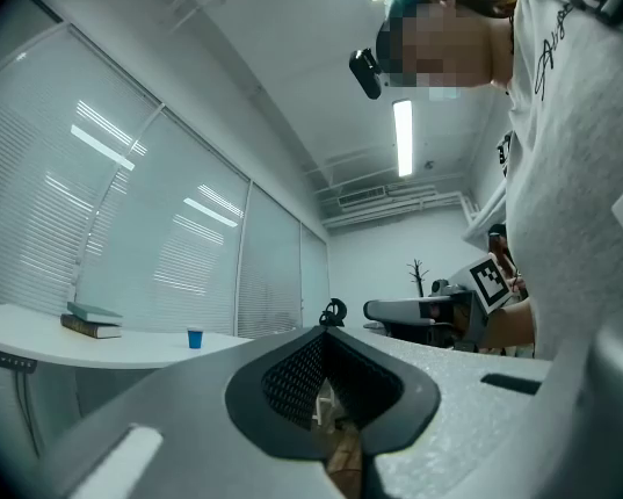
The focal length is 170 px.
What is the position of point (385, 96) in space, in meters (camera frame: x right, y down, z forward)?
(0.902, -1.929, 1.654)

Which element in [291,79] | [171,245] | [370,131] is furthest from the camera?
[370,131]

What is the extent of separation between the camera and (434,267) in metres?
2.719

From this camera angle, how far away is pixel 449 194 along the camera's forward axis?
2571 mm

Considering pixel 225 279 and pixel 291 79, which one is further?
pixel 291 79

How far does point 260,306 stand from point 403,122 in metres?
2.406

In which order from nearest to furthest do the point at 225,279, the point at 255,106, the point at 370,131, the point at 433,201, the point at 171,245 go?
1. the point at 171,245
2. the point at 225,279
3. the point at 255,106
4. the point at 370,131
5. the point at 433,201

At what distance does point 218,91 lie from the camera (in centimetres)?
134.2

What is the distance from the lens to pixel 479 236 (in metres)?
2.448

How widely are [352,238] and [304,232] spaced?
1251 millimetres

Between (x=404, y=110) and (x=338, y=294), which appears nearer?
(x=404, y=110)

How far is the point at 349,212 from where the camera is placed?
3292mm

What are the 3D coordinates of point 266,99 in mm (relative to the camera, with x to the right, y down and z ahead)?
(-623, -1917, 1814)

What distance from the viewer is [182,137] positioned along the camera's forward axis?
1076 mm

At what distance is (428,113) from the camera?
170.7 cm

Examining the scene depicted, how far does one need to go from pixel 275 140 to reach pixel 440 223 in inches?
129.71

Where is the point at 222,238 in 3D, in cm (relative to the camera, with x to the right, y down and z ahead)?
(-73.1, -8.5, 137.6)

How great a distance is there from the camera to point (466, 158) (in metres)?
2.255

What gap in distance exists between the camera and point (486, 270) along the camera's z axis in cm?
16.2

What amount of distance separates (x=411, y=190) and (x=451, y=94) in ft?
5.790

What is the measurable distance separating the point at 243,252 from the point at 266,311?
612mm

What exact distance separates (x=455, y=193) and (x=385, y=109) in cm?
198.7

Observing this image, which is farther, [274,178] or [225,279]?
[274,178]
